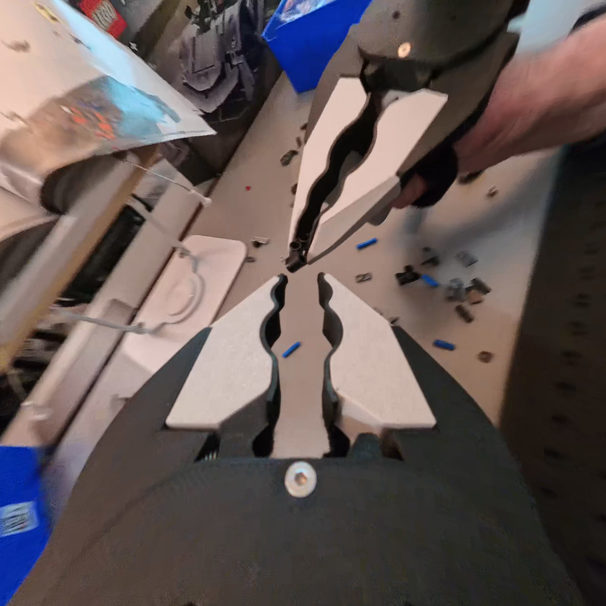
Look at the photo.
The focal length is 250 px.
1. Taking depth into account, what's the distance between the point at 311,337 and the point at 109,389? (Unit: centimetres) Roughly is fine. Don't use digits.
Thirty-four centimetres
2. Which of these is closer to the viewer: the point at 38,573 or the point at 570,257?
The point at 38,573
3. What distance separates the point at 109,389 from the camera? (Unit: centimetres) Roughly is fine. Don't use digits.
Thirty-nine centimetres
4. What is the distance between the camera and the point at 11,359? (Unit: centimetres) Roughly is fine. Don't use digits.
Twenty-three centimetres
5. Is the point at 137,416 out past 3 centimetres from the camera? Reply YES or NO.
YES
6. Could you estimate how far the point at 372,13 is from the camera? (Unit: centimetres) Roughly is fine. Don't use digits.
Fourteen centimetres
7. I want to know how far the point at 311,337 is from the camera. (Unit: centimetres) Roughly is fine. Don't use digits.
Twenty-eight centimetres
